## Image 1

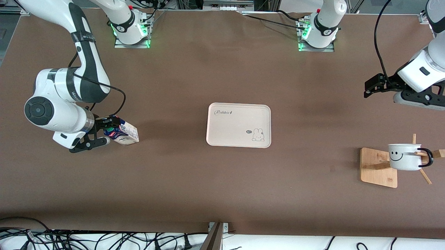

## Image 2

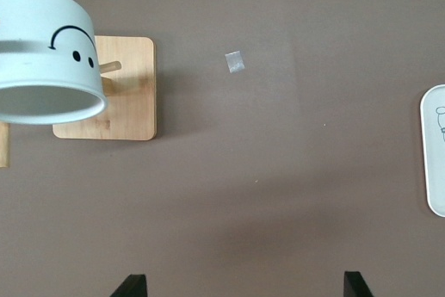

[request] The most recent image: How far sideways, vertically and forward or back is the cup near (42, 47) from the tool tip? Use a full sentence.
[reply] Using the gripper's own axes, the move from the fingertips to the cup near (42, 47) is 15.9 cm to the left, 13.4 cm up and 9.5 cm forward.
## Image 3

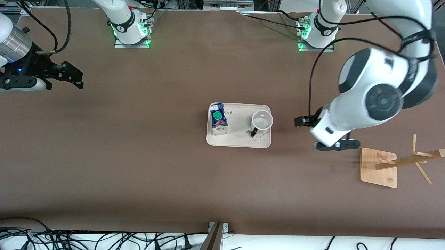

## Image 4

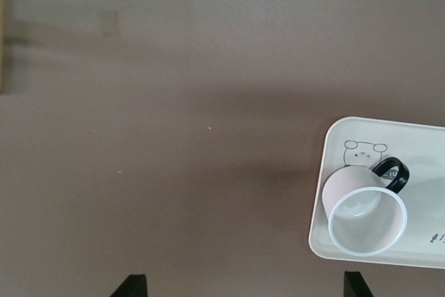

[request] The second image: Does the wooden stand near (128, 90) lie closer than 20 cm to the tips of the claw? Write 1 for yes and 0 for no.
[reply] 0
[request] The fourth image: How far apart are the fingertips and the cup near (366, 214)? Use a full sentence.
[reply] The Euclidean distance from the gripper fingertips to the cup near (366, 214) is 35.9 cm.
